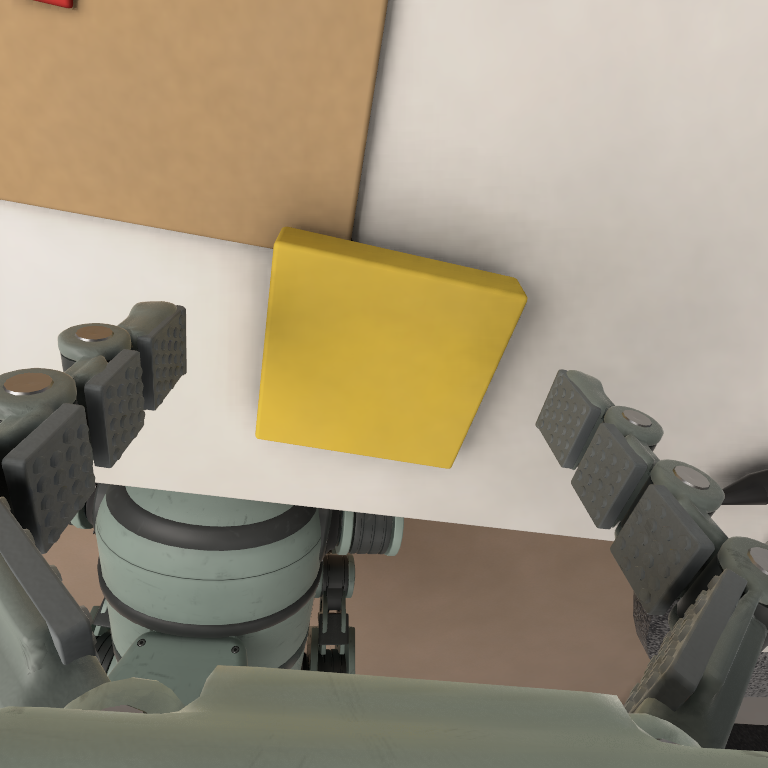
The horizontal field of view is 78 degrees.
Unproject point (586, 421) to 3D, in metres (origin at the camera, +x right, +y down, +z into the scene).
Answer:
(0.058, 0.011, 0.133)

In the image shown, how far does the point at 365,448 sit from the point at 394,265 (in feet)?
0.28

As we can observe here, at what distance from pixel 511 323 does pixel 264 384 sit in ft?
0.32

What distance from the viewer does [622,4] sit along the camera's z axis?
0.15 meters

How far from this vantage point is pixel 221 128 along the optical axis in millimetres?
155

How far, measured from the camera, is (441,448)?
0.682ft

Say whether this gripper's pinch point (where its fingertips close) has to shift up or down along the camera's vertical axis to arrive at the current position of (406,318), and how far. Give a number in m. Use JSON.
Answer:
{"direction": "up", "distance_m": 0.019}

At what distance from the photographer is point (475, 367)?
0.18 metres

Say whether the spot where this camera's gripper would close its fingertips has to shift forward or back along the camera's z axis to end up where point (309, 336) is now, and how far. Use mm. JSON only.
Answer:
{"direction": "forward", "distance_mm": 24}

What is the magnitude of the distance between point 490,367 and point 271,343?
0.08 meters

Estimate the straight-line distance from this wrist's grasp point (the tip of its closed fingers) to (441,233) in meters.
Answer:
0.07

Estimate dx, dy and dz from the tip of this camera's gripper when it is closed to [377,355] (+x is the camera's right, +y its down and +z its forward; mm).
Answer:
(0, -6, 29)

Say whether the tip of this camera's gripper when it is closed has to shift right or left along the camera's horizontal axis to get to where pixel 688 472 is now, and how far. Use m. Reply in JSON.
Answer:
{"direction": "right", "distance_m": 0.074}

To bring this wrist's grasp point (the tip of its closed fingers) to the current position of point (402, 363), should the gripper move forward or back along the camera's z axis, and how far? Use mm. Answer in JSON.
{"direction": "forward", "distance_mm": 31}

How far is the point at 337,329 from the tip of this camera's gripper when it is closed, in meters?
0.03

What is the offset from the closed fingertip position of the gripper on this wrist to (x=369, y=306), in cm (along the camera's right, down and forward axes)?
(-0.2, -2.3, 1.7)

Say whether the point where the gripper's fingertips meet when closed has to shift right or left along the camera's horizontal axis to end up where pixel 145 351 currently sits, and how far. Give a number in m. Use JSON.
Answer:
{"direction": "left", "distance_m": 0.057}

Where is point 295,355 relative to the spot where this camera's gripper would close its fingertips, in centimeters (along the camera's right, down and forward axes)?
(-3.1, -0.6, 2.8)

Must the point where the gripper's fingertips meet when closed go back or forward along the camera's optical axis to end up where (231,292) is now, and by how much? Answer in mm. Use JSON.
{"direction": "forward", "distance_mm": 39}

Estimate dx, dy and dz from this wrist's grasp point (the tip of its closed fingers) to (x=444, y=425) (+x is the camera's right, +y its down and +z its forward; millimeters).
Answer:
(29, 22, 50)
